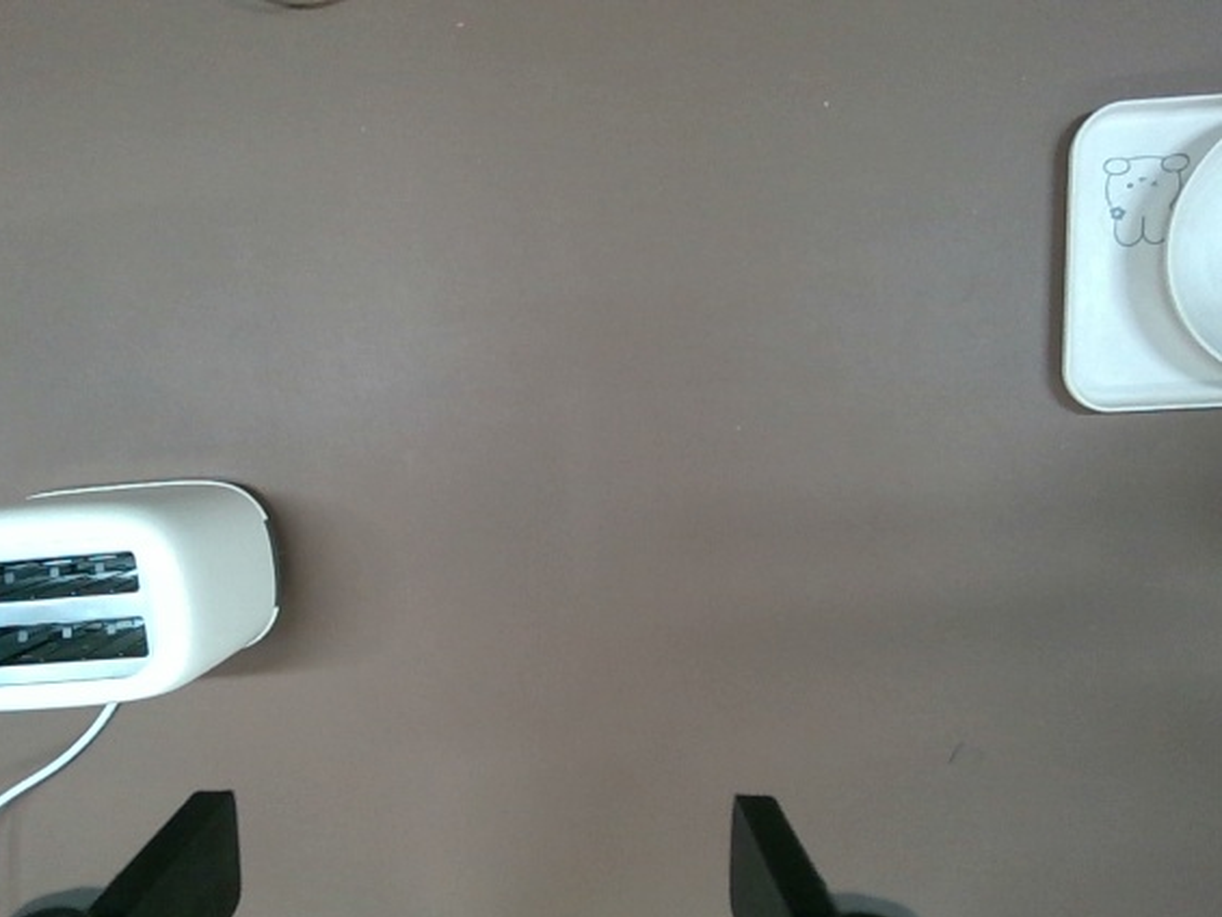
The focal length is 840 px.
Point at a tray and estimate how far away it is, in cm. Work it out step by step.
Location: (1132, 357)
Endpoints: (1143, 100), (1143, 409)
Size in pixels = 409 − 100 = 309 px
Actual size ≈ 22.1 cm
Depth = focal length × actual size / size in pixels = 840 × 22.1 / 309 = 60.1 cm
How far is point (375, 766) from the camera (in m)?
0.69
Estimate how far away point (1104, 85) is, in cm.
60.4
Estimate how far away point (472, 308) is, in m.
0.64
